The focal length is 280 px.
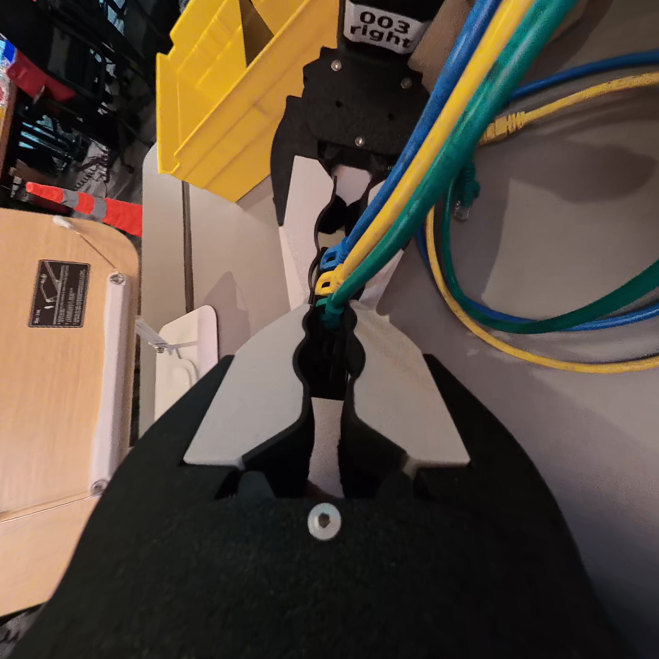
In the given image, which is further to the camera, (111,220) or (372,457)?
(111,220)

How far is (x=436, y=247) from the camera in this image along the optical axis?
233 mm

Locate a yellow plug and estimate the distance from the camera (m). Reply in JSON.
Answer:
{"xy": [326, 283], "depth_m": 0.141}

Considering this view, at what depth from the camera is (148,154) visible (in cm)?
62.9

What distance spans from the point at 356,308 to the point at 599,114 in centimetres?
22.7

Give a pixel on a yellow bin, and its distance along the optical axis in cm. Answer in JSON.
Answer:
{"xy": [221, 107], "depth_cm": 27.6}

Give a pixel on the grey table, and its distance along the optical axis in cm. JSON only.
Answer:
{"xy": [577, 450], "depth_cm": 17.0}

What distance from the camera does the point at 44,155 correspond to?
3953 millimetres

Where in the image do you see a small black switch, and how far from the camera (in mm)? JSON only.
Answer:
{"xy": [325, 360], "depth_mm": 133}

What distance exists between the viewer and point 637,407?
159mm

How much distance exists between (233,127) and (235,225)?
0.420 feet

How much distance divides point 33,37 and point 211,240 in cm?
272.6

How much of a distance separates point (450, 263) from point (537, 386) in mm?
105

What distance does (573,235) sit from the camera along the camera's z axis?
0.608 feet

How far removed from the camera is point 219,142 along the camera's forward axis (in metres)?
0.312

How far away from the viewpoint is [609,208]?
177 millimetres

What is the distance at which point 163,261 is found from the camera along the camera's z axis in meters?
0.517

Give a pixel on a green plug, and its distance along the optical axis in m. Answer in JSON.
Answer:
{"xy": [332, 311], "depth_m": 0.124}

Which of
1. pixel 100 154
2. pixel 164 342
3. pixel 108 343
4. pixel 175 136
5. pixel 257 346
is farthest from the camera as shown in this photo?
pixel 100 154

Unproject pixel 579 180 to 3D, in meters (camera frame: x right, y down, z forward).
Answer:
(0.170, -0.101, 0.187)

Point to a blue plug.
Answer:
[330, 257]

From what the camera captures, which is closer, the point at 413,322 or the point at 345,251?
the point at 345,251

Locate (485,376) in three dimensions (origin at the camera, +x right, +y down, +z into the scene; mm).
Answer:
(115, 34, 203)
